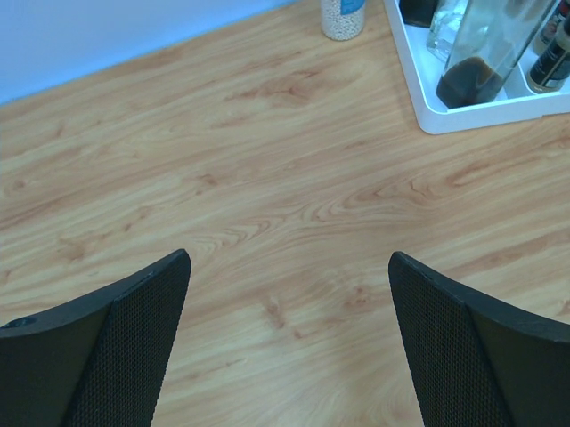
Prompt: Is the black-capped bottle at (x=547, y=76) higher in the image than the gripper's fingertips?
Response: Yes.

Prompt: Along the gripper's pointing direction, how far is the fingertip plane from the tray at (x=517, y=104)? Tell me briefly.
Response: 24.7 centimeters from the fingertips.

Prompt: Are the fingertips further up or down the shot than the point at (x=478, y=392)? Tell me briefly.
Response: In the shot, the fingertips appear further up.

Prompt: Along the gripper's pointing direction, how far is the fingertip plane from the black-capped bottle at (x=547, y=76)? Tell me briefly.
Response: 27.8 centimeters from the fingertips.

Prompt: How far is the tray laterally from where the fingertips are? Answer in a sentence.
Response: My estimate is 24.1 centimeters to the right.

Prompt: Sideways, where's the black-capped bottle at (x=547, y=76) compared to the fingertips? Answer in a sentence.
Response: It comes to 27.8 centimeters to the right.

